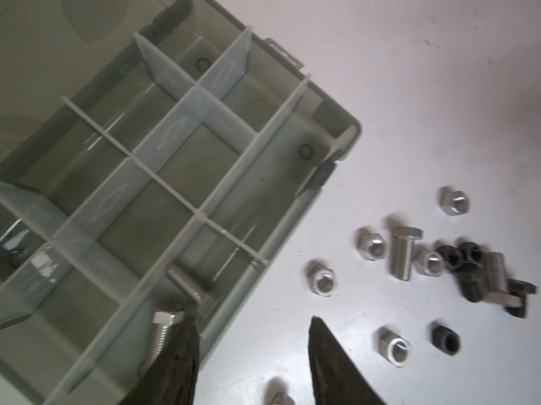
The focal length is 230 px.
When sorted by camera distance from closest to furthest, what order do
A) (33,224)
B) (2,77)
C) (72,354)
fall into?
(33,224)
(72,354)
(2,77)

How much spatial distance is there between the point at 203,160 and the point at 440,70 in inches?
12.07

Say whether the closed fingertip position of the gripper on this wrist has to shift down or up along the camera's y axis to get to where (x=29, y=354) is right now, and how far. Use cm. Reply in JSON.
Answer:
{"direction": "down", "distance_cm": 5.0}

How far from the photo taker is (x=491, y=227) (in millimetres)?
272

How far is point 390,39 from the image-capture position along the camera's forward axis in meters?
0.288

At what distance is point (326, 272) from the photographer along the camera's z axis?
0.215 m

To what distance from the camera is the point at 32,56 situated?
20.1cm

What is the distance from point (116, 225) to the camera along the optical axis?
0.194 m

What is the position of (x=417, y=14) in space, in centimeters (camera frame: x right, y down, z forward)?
(18.6, -22.5, 30.2)

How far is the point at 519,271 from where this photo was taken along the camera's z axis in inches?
10.63

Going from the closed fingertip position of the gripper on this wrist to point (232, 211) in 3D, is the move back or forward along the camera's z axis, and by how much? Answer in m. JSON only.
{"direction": "forward", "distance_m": 0.122}

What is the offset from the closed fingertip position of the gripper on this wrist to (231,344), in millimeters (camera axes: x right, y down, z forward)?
(-28, 68, 104)

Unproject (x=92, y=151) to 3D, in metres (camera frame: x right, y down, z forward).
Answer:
(-0.167, -0.045, 0.200)

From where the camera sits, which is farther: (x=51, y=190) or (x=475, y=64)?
(x=475, y=64)

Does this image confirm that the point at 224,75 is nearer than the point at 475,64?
Yes

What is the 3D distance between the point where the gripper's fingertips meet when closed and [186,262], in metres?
0.126

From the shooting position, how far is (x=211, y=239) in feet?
0.682

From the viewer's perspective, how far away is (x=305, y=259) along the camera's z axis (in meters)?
0.225

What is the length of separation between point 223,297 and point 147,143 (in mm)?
137

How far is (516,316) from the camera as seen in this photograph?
251mm

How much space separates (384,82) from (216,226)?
0.838 ft

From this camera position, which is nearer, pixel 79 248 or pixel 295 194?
pixel 79 248

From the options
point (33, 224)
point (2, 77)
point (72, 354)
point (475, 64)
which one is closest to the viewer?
point (33, 224)

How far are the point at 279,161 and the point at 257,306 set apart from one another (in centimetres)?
13.4

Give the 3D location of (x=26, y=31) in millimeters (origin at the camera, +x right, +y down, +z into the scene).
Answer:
(-239, -158, 204)

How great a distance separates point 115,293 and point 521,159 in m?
0.442

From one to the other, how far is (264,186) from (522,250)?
0.298 meters
